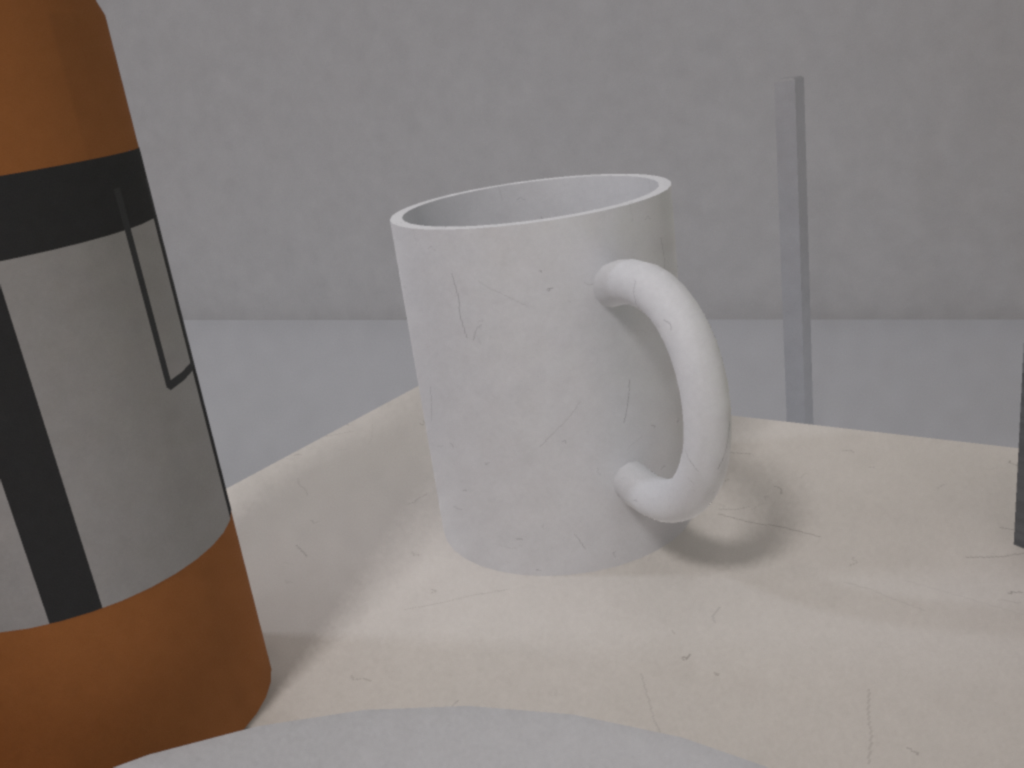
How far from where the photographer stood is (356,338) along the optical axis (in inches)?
134.81

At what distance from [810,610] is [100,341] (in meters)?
0.15

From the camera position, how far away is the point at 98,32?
0.528 ft

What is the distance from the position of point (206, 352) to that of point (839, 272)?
7.318 ft

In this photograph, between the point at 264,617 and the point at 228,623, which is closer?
the point at 228,623

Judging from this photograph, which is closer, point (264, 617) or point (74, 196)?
point (74, 196)

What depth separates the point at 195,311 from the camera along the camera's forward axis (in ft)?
13.22

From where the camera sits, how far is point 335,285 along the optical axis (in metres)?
3.67

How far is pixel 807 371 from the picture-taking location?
73.09 inches

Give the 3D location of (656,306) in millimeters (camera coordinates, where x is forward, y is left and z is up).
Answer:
(193, -29, 16)

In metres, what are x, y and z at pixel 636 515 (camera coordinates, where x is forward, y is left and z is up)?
(0.234, -0.031, -0.033)

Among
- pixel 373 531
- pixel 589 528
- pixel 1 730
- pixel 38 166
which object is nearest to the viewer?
pixel 38 166

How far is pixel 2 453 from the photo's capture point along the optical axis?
0.15 m

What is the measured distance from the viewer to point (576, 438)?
0.22m

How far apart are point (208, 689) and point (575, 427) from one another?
0.10 meters

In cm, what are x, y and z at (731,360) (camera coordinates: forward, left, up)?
(267.8, -62.0, 6.6)

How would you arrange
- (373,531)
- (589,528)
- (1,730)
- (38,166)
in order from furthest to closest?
(373,531), (589,528), (1,730), (38,166)

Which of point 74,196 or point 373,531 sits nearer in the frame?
point 74,196

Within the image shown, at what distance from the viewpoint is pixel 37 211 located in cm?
14.9

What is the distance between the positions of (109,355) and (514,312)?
0.287 ft

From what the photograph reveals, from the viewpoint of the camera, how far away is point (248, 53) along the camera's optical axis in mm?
3461

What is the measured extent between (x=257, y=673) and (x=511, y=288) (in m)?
0.10

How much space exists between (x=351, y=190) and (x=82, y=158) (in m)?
3.44
